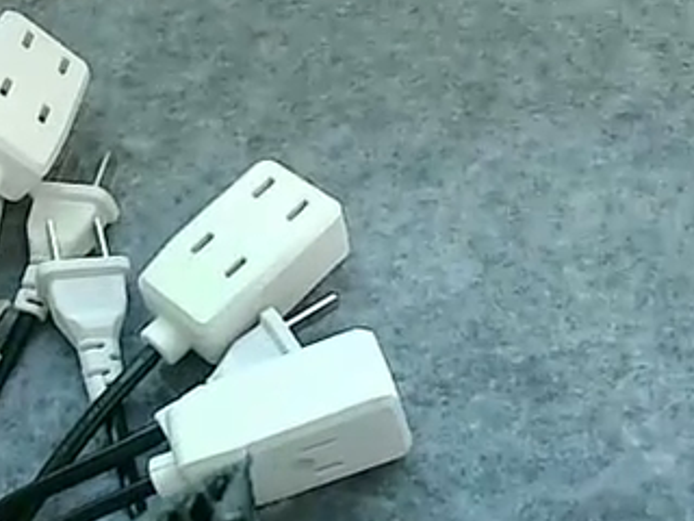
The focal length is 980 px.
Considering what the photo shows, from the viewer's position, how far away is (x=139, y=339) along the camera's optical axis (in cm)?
27.4

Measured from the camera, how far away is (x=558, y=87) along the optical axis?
0.323 metres

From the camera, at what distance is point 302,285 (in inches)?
10.24

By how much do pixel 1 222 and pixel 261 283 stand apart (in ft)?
0.318

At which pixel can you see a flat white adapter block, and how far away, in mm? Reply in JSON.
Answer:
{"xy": [293, 435], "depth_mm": 209}

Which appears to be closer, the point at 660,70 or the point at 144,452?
the point at 144,452

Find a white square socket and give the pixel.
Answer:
(18, 100)

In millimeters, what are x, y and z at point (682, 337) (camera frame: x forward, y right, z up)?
(257, 87, -20)

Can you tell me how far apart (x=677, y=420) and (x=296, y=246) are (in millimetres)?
104

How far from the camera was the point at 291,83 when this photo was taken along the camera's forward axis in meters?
0.323

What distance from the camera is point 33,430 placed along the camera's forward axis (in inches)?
10.31

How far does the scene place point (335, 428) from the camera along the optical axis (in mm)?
210

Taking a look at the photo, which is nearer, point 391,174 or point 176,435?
point 176,435

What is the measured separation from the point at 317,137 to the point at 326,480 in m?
0.122

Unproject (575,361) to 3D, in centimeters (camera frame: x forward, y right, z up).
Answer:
(25.7, 6.0, -2.6)

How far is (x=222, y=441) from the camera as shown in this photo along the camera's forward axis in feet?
0.689

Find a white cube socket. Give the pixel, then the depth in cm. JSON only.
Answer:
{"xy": [243, 250], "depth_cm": 25.1}

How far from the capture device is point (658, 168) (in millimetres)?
297

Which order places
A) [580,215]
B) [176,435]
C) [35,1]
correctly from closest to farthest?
[176,435], [580,215], [35,1]

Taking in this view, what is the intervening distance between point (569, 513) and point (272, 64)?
0.582 feet
